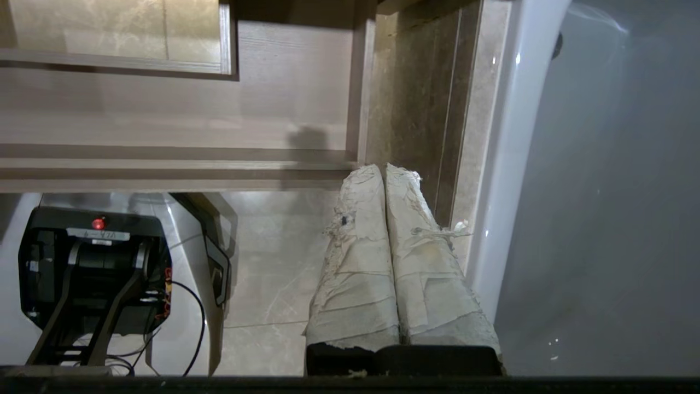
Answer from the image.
(1) what depth is the floor near [273, 262] at
Solution: 1161 mm
(2) What distance is there between the bathtub near [573, 191] and the floor near [273, 262]?
Solution: 932 mm
(3) distance from the surface at [306, 198] to the surface at [421, 52]?
Solution: 581 mm
(4) Give the depth of the surface at [280, 200] relative to the camera.
Solution: 1099 mm
(5) distance from camera to the bathtub near [573, 191]?
Solution: 980 mm
(6) Where along the depth axis is the surface at [421, 52], counting from the camera?
Solution: 681 mm
